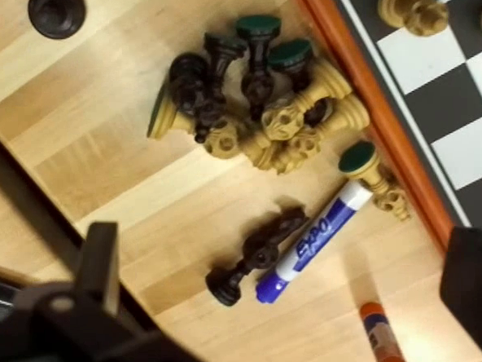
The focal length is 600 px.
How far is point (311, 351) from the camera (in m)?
0.492
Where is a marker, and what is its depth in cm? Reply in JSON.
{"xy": [353, 195], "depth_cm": 40.9}
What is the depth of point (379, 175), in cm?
40.4
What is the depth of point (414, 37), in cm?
36.1
